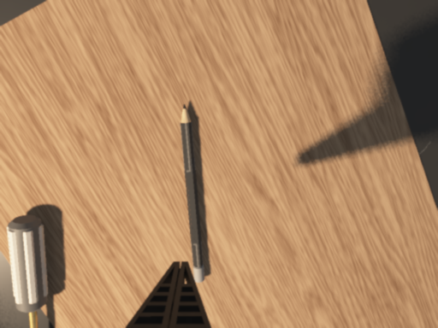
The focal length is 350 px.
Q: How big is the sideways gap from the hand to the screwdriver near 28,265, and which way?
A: That's 0.113 m to the left.
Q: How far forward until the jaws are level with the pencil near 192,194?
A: That'd be 0.076 m.
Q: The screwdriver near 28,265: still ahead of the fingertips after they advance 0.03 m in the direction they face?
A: Yes.
